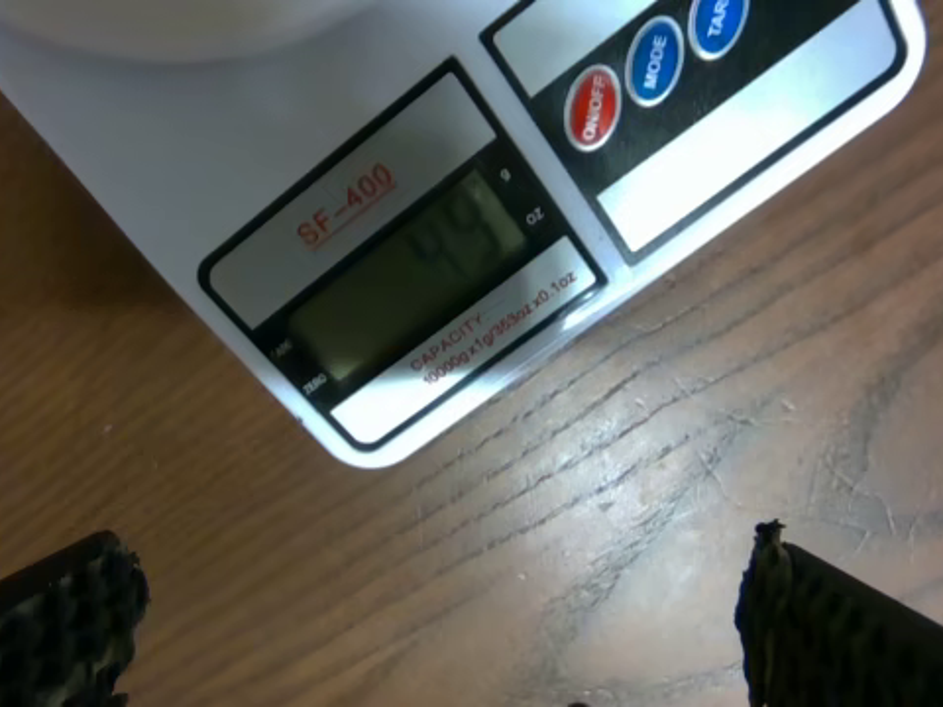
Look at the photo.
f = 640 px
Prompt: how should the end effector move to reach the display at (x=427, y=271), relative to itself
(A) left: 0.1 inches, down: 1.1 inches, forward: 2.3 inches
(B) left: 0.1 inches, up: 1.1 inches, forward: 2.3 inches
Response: (B) left: 0.1 inches, up: 1.1 inches, forward: 2.3 inches

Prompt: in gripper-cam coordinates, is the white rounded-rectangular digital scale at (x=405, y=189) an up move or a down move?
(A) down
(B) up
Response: (B) up

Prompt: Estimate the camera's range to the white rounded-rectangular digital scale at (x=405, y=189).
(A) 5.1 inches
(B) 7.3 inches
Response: (A) 5.1 inches

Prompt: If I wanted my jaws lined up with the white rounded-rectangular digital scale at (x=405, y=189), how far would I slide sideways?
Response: left: 0.3 inches

